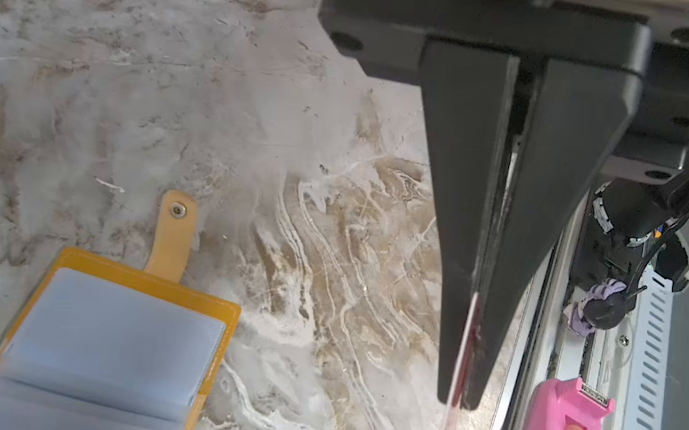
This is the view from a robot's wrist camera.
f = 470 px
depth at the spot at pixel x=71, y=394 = 28 cm
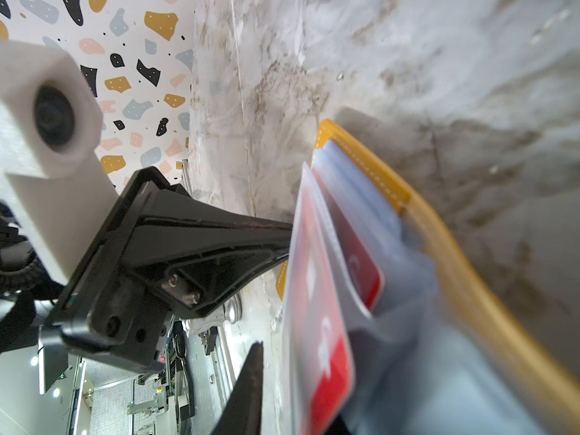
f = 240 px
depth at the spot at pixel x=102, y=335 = 10 cm
